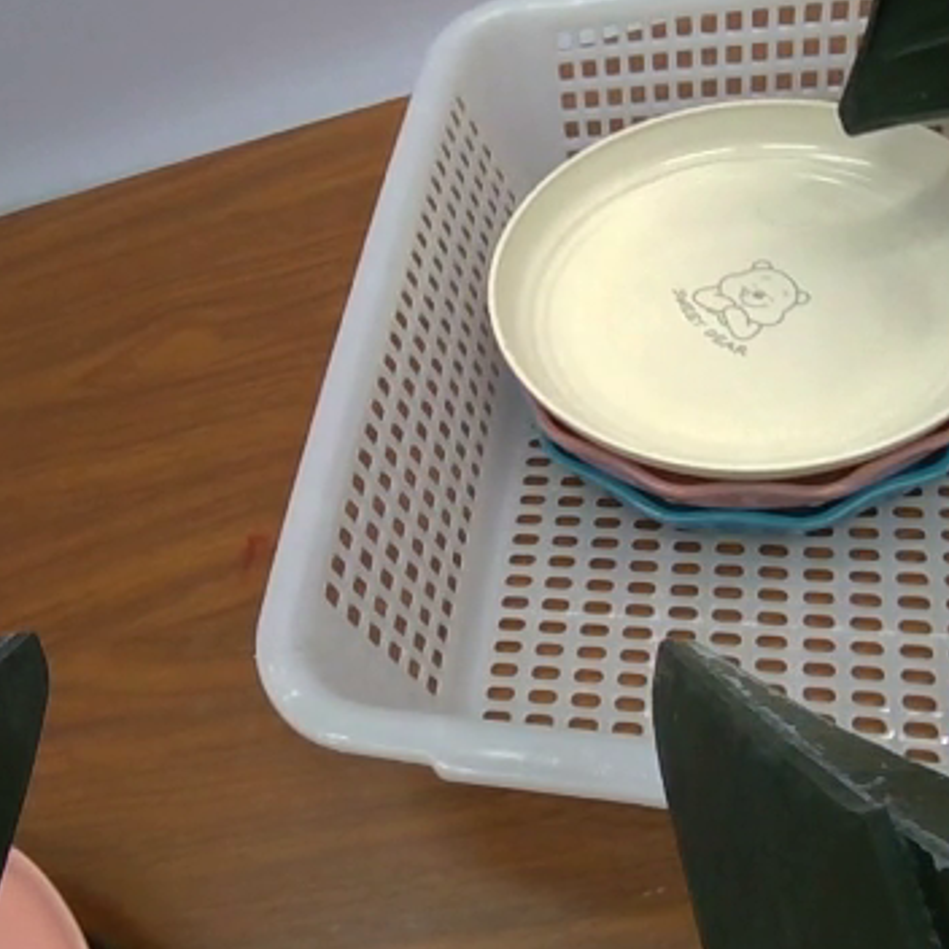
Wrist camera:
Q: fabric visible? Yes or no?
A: no
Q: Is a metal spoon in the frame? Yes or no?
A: no
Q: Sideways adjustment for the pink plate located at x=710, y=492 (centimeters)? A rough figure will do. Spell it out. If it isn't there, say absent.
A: twelve centimetres to the right
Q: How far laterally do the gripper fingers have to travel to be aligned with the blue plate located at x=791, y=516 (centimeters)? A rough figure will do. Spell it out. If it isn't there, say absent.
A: fifteen centimetres to the right
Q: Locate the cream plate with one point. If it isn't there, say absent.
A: x=764, y=284
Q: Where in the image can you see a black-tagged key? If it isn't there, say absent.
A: absent
